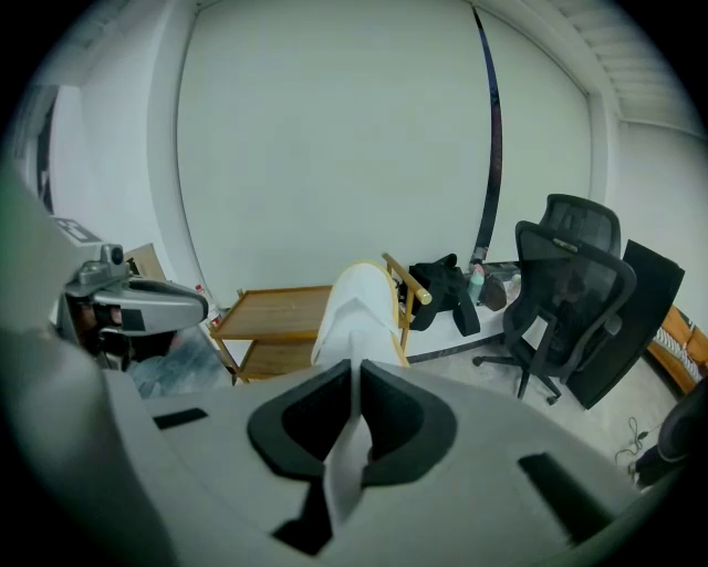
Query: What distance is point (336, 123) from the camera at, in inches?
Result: 22.8 inches.
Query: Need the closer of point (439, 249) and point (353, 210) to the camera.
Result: Point (353, 210).
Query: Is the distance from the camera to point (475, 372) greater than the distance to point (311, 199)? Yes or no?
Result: Yes.
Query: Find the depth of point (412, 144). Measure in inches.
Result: 25.8 inches.
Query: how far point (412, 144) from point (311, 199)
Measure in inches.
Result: 22.1 inches.
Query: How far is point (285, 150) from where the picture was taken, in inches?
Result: 23.8 inches.
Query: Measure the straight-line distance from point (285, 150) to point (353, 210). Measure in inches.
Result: 16.8 inches.
